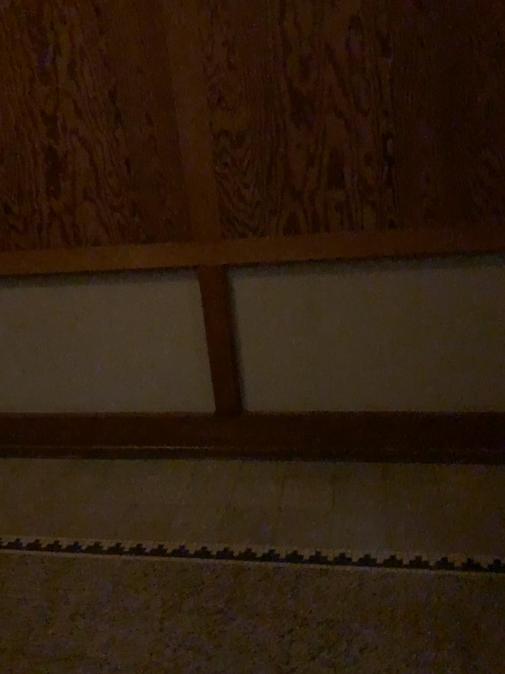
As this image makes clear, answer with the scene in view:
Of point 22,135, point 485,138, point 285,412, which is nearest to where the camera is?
point 485,138

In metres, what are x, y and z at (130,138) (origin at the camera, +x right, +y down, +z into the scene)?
(-0.45, -0.74, 2.13)

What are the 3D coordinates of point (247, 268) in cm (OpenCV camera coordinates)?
(-2, -27, 226)

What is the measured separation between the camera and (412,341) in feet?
7.46

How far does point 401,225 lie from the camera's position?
2087mm

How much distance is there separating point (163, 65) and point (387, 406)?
156 centimetres

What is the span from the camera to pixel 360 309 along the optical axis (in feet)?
7.42

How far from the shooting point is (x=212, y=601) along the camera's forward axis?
182cm

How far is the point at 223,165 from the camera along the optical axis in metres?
2.11

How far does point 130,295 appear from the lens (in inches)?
94.6

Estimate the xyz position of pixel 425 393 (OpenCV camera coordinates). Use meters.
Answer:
(0.70, 0.23, 2.34)

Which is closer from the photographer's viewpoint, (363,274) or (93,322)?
(363,274)

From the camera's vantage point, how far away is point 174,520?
220 cm

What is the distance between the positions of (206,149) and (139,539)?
4.74 ft

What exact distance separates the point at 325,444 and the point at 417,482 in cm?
40

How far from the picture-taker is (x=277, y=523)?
84.1 inches

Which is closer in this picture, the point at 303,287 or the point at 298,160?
the point at 298,160

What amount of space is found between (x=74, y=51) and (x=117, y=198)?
526mm

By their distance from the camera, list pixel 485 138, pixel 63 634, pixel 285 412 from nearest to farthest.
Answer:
pixel 63 634, pixel 485 138, pixel 285 412

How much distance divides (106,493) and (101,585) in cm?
52

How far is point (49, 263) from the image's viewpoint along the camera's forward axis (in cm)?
239

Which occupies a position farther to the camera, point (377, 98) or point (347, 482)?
point (347, 482)

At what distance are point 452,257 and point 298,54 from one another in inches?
35.4
